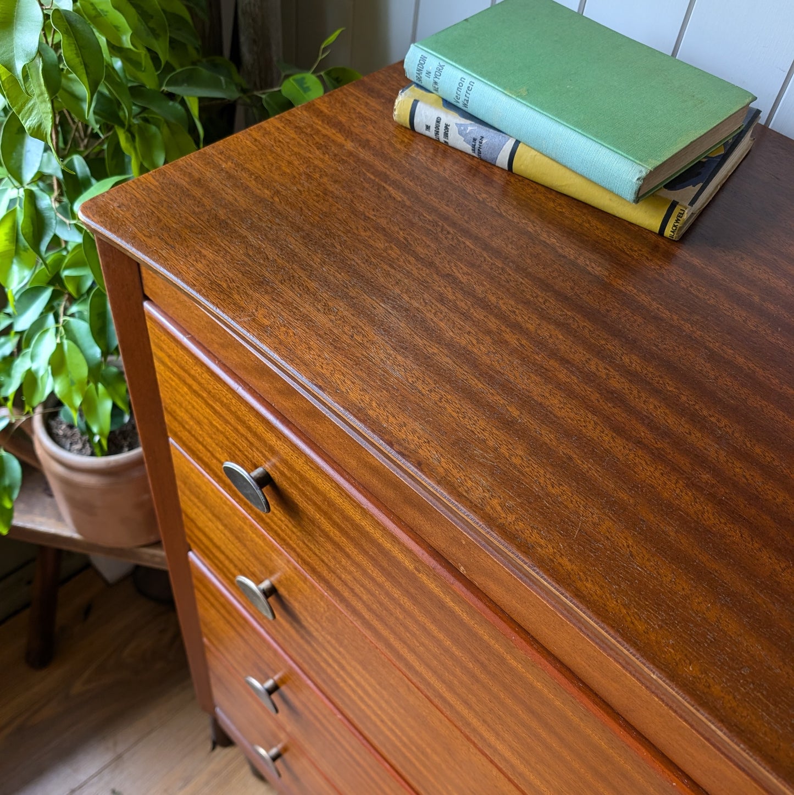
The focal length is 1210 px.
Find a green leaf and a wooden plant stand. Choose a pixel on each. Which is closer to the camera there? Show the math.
Green leaf: at (80, 50), depth ≈ 88.0 cm
Wooden plant stand: at (50, 548), depth ≈ 143.3 cm
Depths: 88.0 < 143.3
Closer to the camera: green leaf
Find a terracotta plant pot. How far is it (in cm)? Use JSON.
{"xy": [99, 491], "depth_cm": 122.7}
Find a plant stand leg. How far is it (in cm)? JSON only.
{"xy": [44, 608], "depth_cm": 145.2}
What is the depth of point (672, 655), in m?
0.709
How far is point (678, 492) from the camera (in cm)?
75.9
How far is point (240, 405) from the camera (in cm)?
86.6
